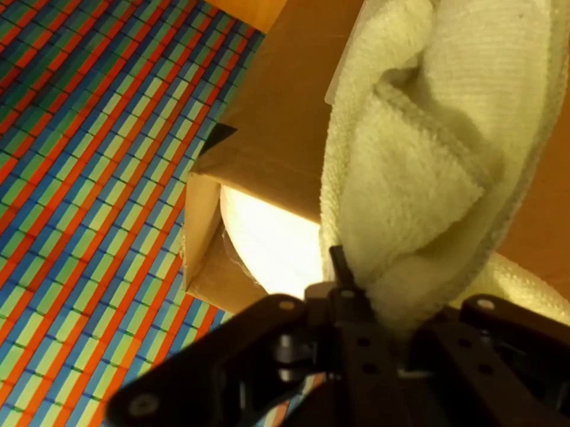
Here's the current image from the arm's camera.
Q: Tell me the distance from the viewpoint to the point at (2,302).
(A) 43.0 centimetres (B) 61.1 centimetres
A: B
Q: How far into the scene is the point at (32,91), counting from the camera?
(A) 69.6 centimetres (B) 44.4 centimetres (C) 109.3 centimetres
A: A
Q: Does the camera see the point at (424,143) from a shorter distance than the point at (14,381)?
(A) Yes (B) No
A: A
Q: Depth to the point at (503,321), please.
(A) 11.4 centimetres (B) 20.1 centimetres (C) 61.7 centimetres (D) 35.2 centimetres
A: A
